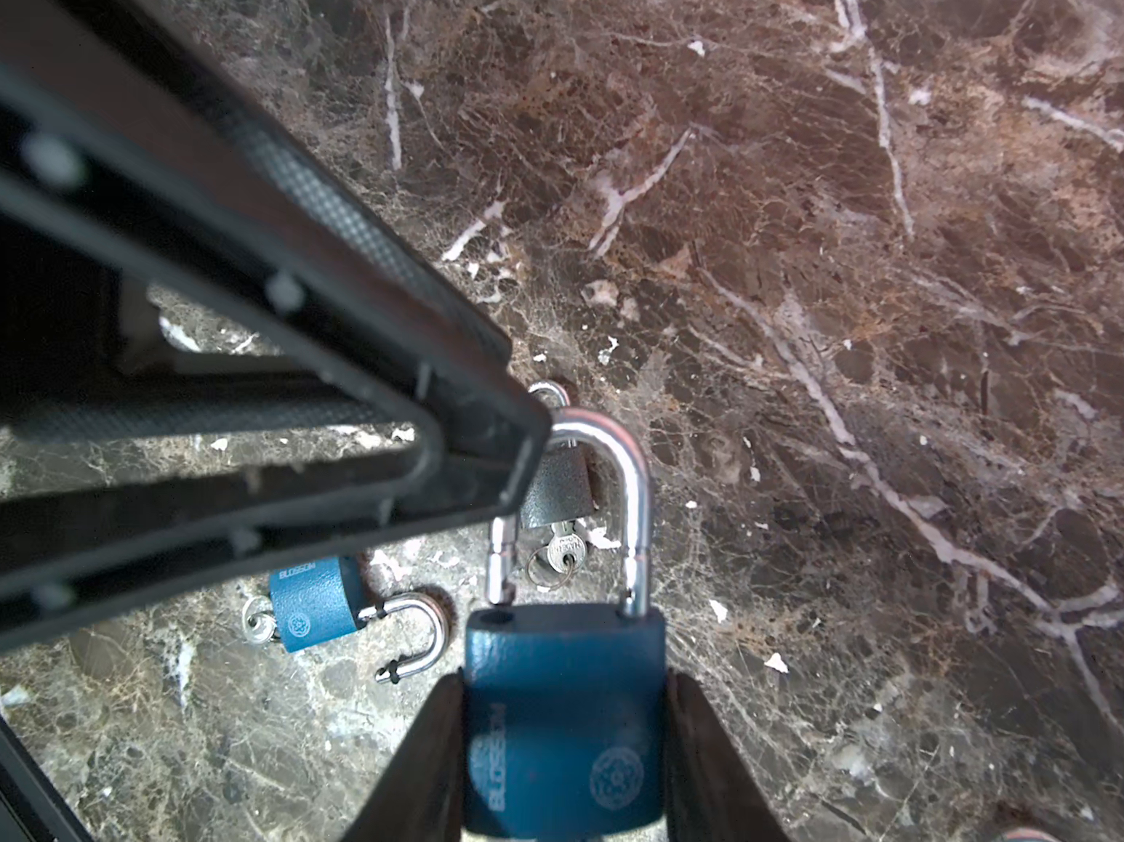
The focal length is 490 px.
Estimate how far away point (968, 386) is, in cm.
19.8
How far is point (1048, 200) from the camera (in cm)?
20.3
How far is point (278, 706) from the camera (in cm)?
22.1
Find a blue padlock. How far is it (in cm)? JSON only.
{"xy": [562, 668], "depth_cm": 8.3}
